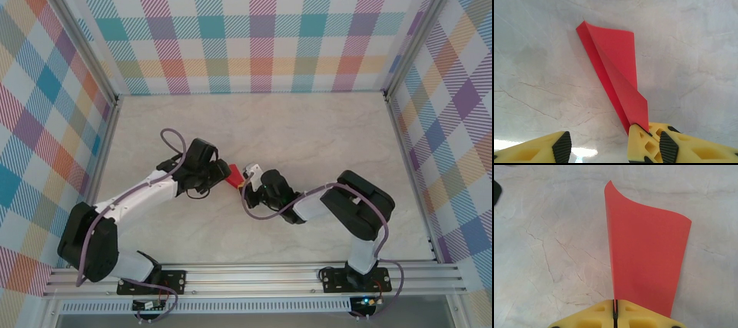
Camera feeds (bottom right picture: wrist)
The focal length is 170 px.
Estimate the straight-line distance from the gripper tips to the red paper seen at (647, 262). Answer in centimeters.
Around 6.6cm

